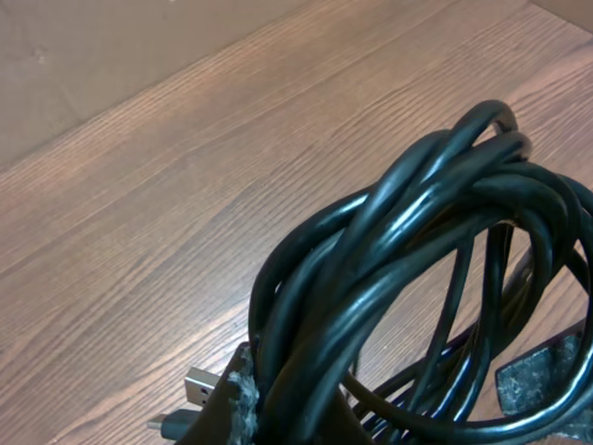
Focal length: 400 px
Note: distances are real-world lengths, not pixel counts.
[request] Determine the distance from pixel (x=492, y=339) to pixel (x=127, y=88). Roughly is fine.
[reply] 0.63 m
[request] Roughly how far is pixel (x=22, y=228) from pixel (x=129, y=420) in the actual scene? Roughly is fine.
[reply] 0.29 m
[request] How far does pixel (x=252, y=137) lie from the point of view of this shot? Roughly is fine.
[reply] 0.57 m
